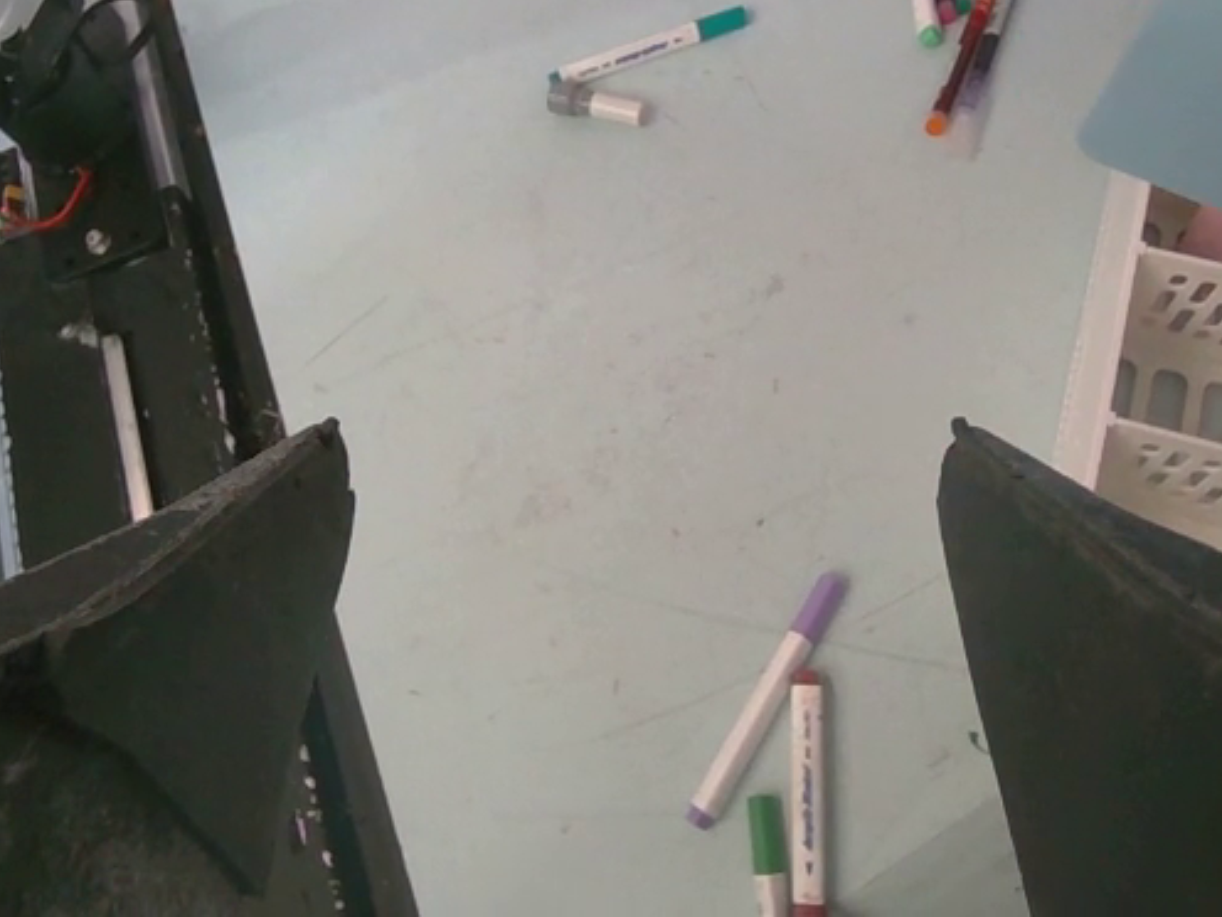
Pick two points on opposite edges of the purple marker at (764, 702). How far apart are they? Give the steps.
Real size ≈ 12.5 cm
Opposite edges: (694, 825), (837, 574)
Size in pixels = sqrt((837 - 694)^2 + (825 - 574)^2) = 289 px
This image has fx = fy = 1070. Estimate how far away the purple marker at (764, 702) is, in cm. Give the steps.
Distance from the camera = focal length * real size / size in pixels = 1070 * 12.5 / 289 = 46.3 cm
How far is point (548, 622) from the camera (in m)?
0.502
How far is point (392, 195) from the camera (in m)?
0.615
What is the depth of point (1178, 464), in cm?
44.4
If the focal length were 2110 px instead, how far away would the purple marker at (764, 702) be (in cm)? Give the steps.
Distance from the camera = focal length * real size / size in pixels = 2110 * 12.5 / 289 = 91.3 cm
